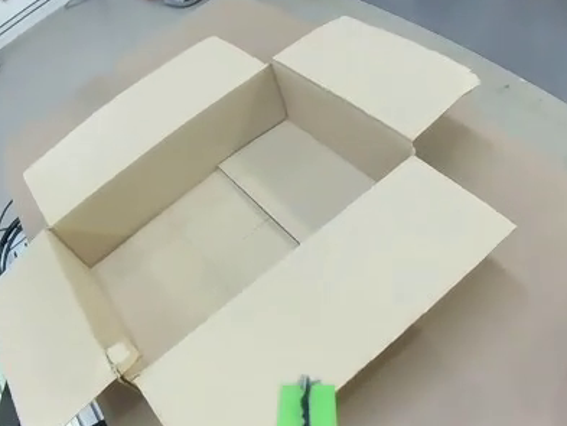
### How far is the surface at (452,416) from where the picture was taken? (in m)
0.425 m

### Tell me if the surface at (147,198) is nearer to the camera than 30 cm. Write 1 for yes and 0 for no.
0

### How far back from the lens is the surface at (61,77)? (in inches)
116.7 in

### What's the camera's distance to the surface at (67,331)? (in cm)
46.5 cm

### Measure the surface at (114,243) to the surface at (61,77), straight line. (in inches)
108.2 in

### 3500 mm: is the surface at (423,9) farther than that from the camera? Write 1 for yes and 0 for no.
0

